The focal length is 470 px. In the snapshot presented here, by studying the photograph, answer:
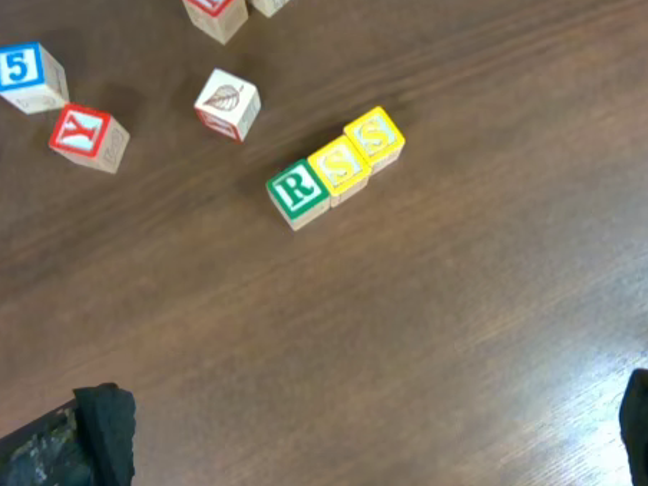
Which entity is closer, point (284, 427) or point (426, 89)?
point (284, 427)

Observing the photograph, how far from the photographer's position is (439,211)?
32.3cm

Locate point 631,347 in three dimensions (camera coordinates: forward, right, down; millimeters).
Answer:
(306, 215, 73)

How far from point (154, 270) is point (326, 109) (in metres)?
0.16

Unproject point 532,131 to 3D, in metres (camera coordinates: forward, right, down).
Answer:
(0.334, 0.155, -0.083)

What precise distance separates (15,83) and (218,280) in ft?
0.58

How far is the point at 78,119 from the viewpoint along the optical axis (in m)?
0.30

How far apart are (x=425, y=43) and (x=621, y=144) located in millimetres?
167

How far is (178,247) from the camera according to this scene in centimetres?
31.9

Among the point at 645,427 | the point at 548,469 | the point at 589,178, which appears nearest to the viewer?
the point at 645,427

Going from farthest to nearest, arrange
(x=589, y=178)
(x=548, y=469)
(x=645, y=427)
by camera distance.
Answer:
(x=589, y=178) > (x=548, y=469) > (x=645, y=427)

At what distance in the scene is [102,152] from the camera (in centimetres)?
30.4

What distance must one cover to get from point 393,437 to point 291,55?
276 millimetres

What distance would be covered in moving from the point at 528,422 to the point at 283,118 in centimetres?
26.8

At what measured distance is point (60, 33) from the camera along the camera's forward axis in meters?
0.35

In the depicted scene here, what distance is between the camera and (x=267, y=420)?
29.9 cm

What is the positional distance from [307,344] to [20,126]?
24.5 cm

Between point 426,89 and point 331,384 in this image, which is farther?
point 426,89

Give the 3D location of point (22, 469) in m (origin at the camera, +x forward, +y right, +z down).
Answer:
(0.069, -0.043, 0.032)

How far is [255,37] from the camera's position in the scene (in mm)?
346

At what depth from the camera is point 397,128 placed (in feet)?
1.09

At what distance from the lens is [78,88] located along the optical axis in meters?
0.34

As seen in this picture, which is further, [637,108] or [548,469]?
[637,108]
